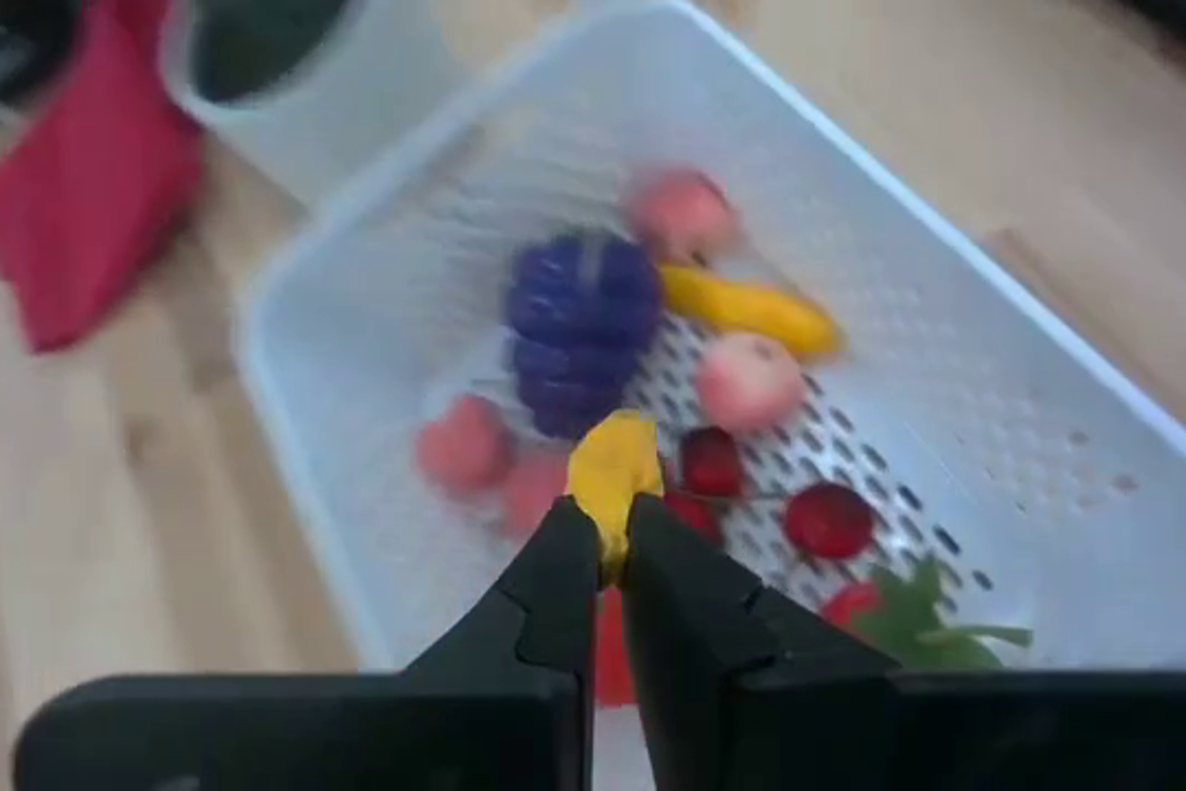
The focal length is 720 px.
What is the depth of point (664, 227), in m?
0.235
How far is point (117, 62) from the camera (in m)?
0.347
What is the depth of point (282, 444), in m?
0.182
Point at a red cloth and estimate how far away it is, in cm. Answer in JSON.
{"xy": [91, 185], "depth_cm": 35.8}
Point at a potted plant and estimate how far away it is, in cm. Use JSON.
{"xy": [306, 78], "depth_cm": 24.2}
